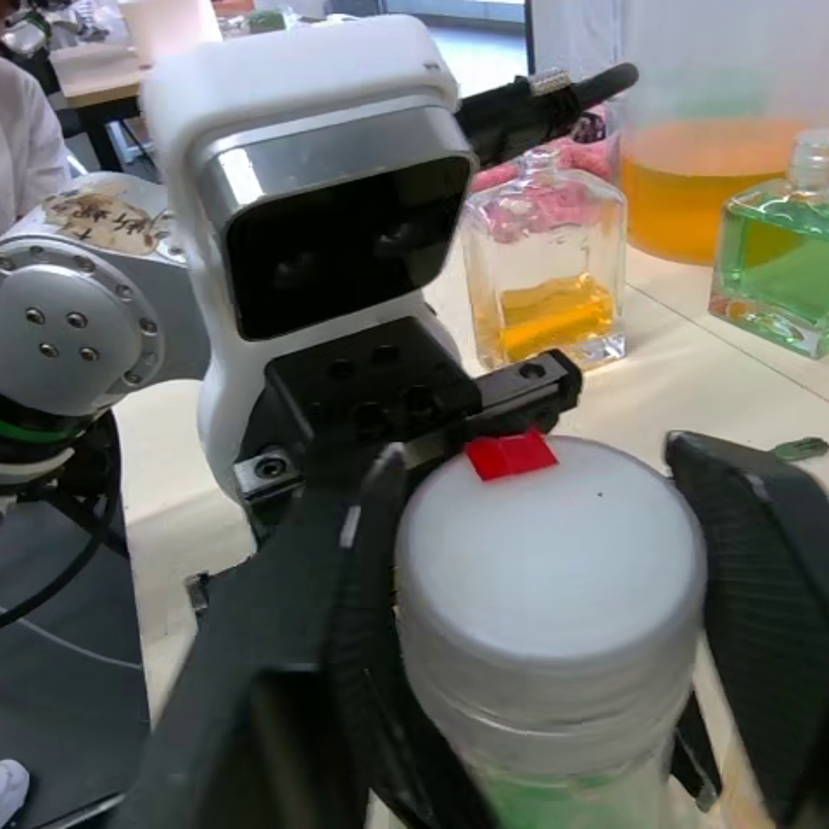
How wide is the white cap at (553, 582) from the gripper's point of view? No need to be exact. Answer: Approximately 37 mm
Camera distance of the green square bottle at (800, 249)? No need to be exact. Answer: Approximately 406 mm
